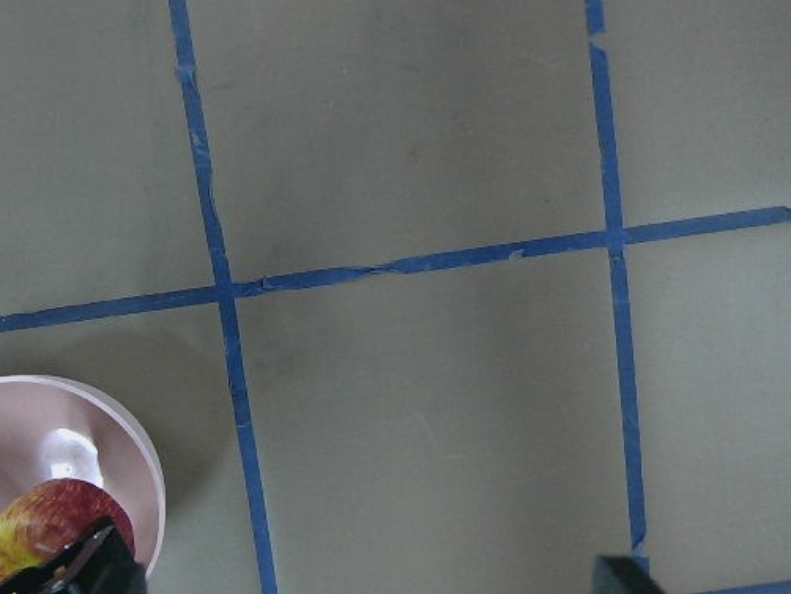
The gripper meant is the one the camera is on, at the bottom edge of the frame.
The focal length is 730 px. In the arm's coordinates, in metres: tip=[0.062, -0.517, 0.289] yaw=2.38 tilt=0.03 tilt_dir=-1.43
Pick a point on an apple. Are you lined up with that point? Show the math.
Apple: at (46, 519)
Where the gripper would land: (344, 373)
Gap right in the picture ≈ -0.156 m
Gap up in the picture ≈ -0.062 m
Picture right, in the arm's axes = (cos(yaw), sin(yaw)) = (cos(2.38), sin(2.38)) = (-0.724, 0.690)
Picture up, in the arm's axes = (-sin(yaw), cos(yaw)) = (-0.690, -0.724)
Move = gap right × picture right + gap up × picture up = -0.156 × (-0.724, 0.690) + (-0.062) × (-0.690, -0.724) = (0.156, -0.063) m
Target = tip + move = (0.062, -0.517) + (0.156, -0.063) = (0.218, -0.580) m
Length of the move = √(0.156² + (-0.063)²) = 0.168 m
Lined up (within 0.02 m)? 0.168 ≥ 0.02, so no
